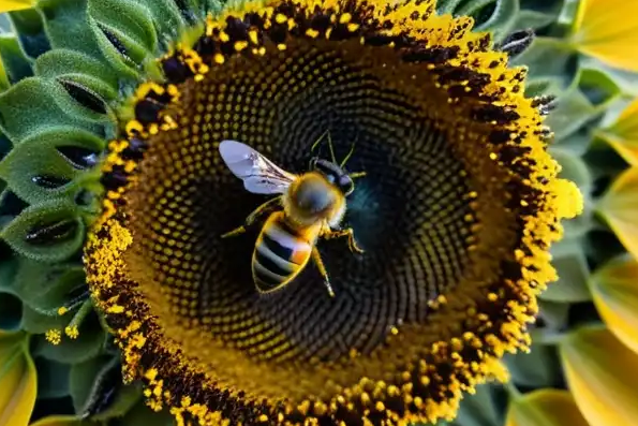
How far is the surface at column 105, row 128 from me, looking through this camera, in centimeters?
approx. 18.4 centimeters

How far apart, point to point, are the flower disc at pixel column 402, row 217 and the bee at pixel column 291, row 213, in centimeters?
approx. 1.9 centimeters

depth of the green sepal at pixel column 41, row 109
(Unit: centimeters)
approx. 18.3 centimeters

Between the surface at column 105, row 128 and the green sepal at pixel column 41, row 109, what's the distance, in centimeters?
approx. 0.7 centimeters

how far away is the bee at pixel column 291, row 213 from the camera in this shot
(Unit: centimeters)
approx. 18.5 centimeters

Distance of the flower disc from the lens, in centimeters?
approx. 20.0 centimeters

